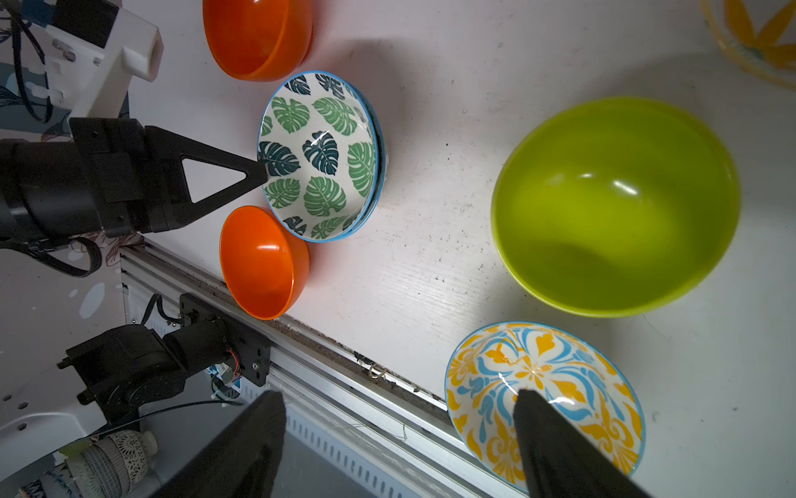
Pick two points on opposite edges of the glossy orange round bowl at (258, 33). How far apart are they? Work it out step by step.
Real span ≈ 9.5 cm
Edge pixels: (207, 40), (310, 40)
Span in the image = 310 - 207 = 103 px
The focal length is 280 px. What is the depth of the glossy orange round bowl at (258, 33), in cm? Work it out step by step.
Depth = focal length * real span / span in the image = 280 * 9.5 / 103 = 25.8 cm
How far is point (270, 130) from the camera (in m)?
0.24
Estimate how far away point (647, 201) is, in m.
0.17
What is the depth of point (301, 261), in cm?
27.5
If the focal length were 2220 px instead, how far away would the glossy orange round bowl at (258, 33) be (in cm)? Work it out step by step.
Depth = focal length * real span / span in the image = 2220 * 9.5 / 103 = 204.8 cm
